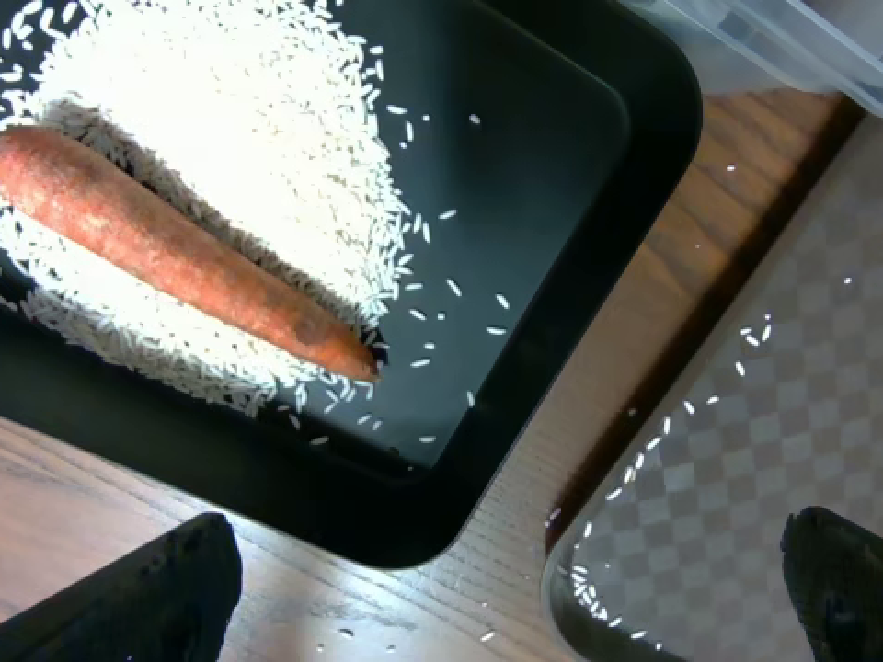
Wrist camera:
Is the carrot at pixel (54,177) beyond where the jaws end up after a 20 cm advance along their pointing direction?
No.

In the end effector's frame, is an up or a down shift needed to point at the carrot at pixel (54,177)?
Up.

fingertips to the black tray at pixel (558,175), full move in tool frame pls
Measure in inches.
Right by 0.7 in, up by 1.2 in, forward by 5.4 in.

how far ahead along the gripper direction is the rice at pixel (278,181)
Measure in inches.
5.1 in.

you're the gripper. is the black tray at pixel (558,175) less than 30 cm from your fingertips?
Yes.

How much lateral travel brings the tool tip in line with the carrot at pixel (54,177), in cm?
Left by 12.8 cm.

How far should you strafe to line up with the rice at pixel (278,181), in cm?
Left by 7.5 cm.

